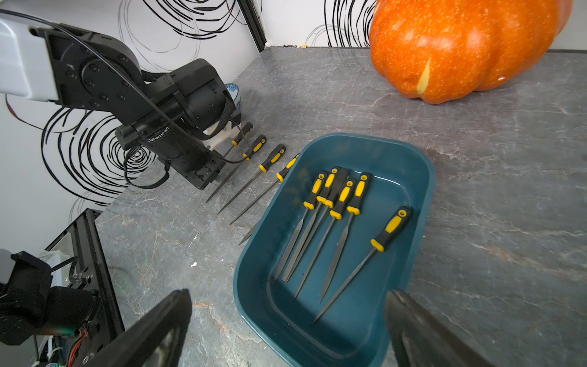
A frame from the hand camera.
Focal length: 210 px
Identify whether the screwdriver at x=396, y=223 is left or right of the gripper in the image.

right

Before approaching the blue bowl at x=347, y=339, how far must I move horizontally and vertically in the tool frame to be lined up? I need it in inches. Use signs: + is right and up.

(+2.5, -5.9)

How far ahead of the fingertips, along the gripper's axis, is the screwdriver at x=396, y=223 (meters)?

0.138

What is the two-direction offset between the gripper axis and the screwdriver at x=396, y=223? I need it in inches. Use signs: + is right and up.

(+5.1, -2.5)

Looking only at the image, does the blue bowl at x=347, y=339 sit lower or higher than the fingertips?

lower

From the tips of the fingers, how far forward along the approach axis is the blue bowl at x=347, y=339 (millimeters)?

64

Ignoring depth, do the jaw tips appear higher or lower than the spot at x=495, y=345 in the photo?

higher

